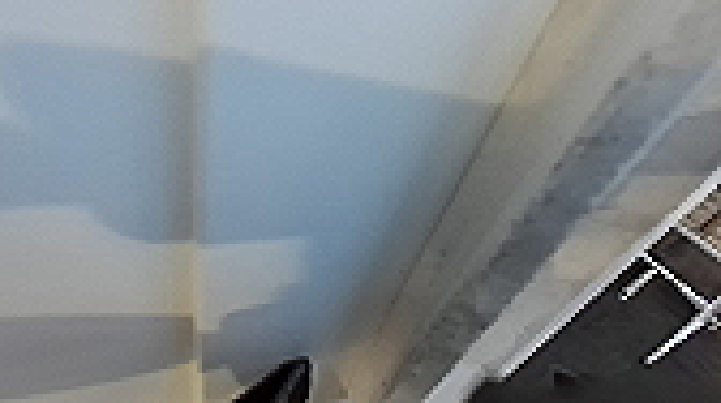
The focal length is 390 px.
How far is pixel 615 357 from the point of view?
53.94 inches

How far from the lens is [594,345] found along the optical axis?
1391mm

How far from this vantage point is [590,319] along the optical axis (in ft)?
4.87

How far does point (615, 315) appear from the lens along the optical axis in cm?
153.0

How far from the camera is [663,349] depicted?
1.45m

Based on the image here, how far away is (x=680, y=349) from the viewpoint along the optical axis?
147.7 centimetres
